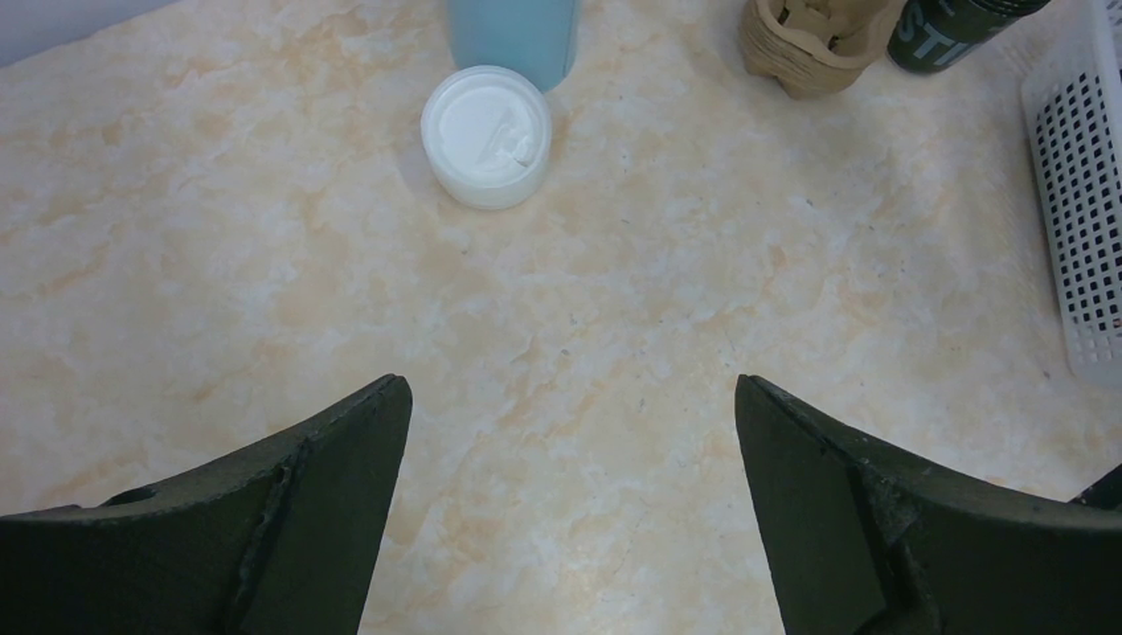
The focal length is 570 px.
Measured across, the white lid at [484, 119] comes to 91 millimeters.
